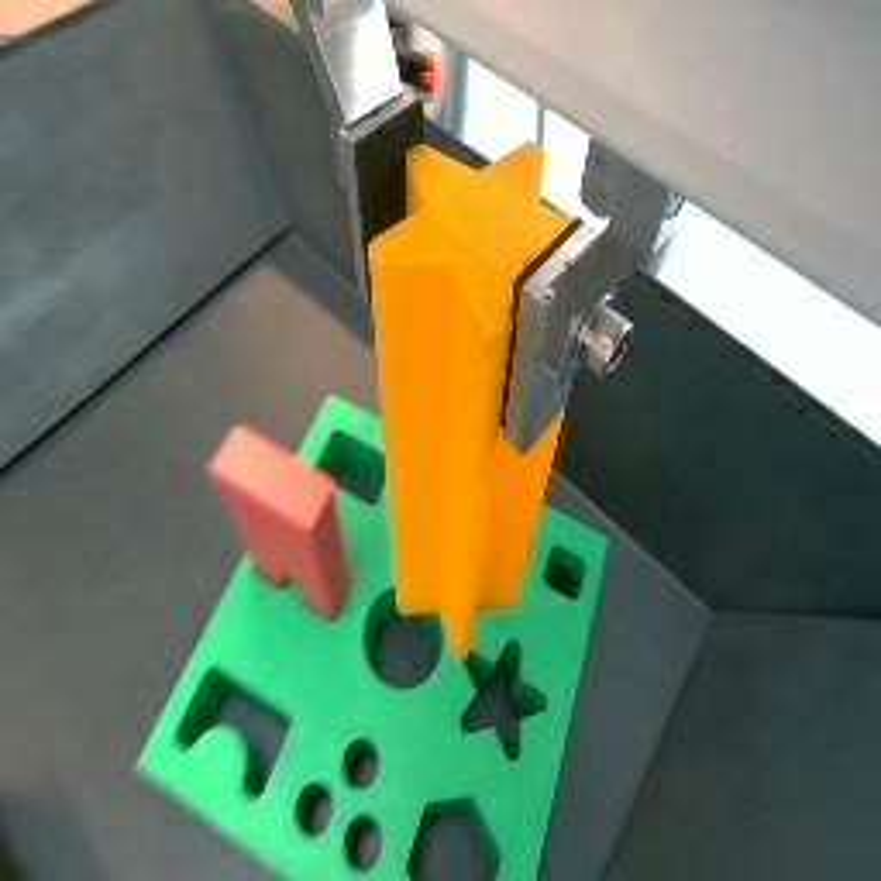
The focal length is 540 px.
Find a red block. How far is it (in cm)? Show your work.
Pixel: (277, 521)
Endpoints: (208, 469), (346, 559)
Size in pixels = sqrt((346 - 208)^2 + (559 - 469)^2) = 165 px
Real size ≈ 9.0 cm
Depth = focal length * real size / size in pixels = 540 * 9.0 / 165 = 29.5 cm
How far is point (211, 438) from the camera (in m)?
0.467
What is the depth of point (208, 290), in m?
0.534
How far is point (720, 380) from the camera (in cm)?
35.3
